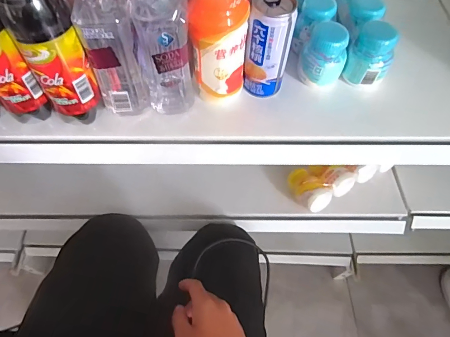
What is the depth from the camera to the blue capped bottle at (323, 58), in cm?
44.3
